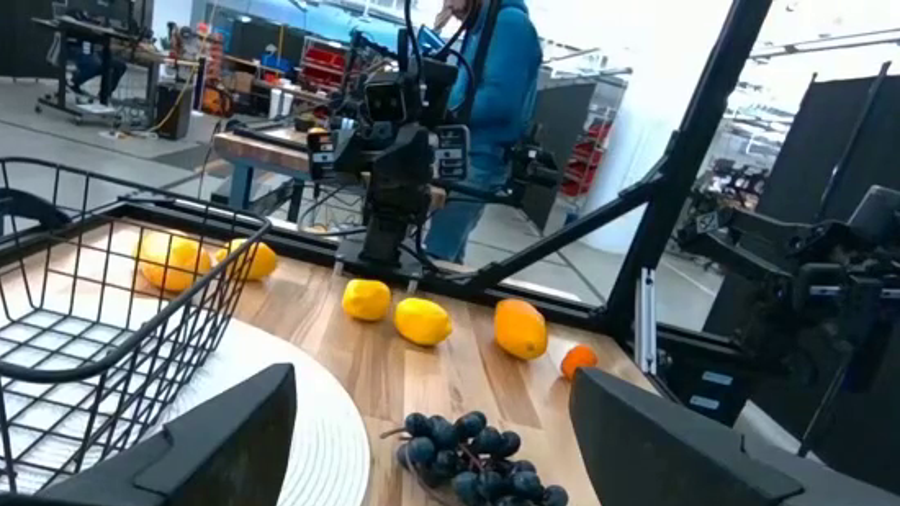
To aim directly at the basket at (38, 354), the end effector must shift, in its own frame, down.
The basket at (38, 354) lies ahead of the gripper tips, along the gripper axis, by 0.264 m.
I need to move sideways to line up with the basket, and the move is 0.284 m to the left.
